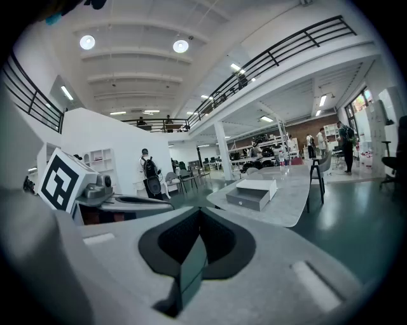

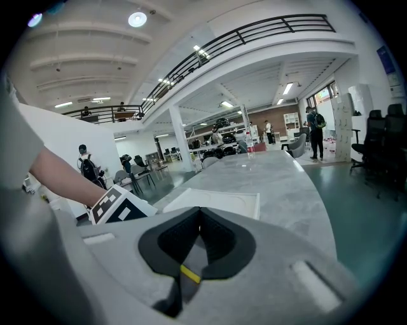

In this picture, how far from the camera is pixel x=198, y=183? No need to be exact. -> 0.6 m.
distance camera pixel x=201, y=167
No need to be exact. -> 3.5 m.
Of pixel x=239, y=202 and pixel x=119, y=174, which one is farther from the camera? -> Pixel x=119, y=174.
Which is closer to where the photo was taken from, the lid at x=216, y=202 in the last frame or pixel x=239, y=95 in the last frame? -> The lid at x=216, y=202 in the last frame.
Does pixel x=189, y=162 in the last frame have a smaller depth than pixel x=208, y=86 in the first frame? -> Yes.
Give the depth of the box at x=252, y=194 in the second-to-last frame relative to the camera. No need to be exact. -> 0.6 m.
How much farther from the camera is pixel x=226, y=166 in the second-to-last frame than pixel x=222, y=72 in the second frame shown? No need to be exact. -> 1.9 m.
